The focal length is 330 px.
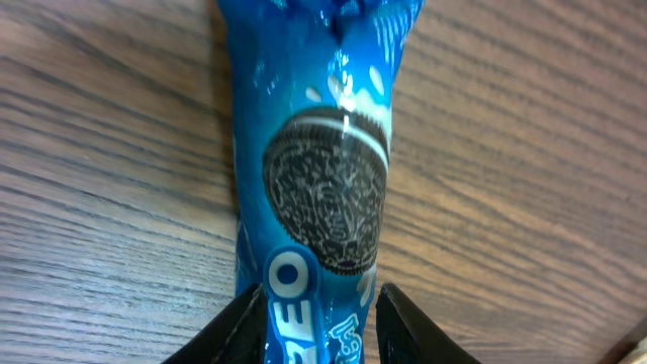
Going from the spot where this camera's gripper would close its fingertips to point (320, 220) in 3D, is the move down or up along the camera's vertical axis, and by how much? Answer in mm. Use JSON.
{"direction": "up", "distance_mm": 24}

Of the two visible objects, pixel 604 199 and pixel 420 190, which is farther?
pixel 604 199

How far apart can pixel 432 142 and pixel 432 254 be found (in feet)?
0.174

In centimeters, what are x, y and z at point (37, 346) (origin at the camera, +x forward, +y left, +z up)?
(11.1, 9.6, -5.6)

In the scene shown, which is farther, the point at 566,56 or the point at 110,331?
the point at 566,56

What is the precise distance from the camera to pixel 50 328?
0.110 metres

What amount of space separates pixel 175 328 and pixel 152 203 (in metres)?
0.050

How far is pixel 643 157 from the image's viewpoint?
180 mm

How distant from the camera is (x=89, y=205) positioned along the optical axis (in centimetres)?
10.4

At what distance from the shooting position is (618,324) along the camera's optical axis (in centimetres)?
21.6

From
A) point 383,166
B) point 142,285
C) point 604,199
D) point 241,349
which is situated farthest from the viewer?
point 604,199

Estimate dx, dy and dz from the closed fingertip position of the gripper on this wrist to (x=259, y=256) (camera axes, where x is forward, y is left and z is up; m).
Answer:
(0.000, 0.018, 0.013)

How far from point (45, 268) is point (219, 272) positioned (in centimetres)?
5.5

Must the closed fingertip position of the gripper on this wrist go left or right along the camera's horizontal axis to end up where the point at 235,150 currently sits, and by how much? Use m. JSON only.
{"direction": "left", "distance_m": 0.025}

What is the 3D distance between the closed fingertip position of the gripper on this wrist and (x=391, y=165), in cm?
6.3

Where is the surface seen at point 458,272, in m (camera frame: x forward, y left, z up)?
(0.160, -0.068, -0.045)

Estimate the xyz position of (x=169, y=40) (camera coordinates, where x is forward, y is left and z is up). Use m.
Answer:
(0.099, 0.046, 0.043)

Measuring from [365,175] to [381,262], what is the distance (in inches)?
2.81

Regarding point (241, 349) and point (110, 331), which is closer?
point (241, 349)

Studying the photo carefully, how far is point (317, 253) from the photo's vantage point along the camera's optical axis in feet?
0.292

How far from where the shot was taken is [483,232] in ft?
0.519

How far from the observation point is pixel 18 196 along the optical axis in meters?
0.098

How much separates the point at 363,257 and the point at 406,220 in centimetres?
5.6

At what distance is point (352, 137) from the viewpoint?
0.267ft

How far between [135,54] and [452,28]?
112 millimetres

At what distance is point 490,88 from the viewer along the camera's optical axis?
138mm

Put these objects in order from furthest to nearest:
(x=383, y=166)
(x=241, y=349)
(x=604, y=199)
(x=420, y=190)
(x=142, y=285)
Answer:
1. (x=604, y=199)
2. (x=420, y=190)
3. (x=142, y=285)
4. (x=383, y=166)
5. (x=241, y=349)
